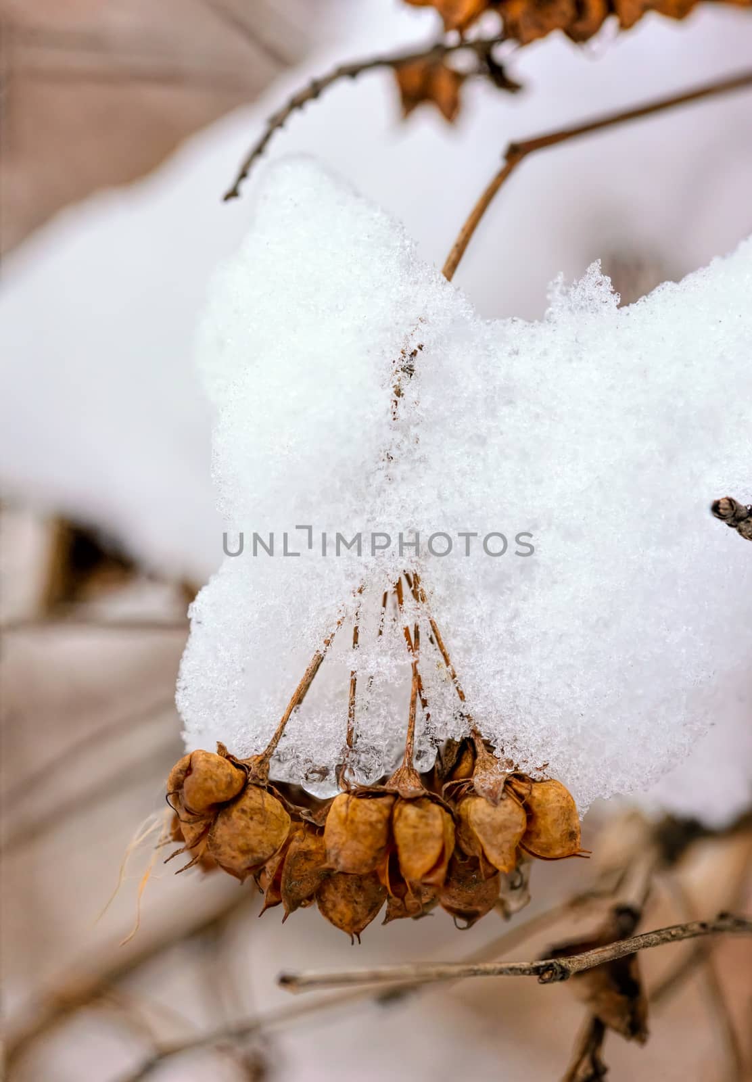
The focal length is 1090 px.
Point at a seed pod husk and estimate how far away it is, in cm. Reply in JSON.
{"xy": [249, 831], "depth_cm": 10.2}
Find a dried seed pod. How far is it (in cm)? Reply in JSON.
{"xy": [302, 867], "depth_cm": 10.3}
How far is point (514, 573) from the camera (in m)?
0.110
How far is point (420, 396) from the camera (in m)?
0.108
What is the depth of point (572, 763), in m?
0.110
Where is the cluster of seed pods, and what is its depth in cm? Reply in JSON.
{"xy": [376, 834], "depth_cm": 9.9}
